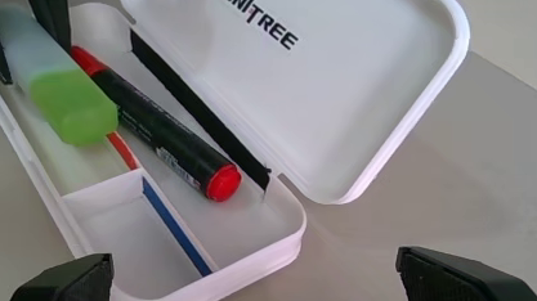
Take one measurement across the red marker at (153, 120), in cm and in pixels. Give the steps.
Actual size ≈ 1.7 cm
Endpoints: (140, 137), (161, 110)
Size in the image = √((161 − 140)² + (137 − 110)²) = 34 px
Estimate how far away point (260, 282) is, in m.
0.207
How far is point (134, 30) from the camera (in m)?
0.286
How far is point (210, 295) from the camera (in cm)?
19.1
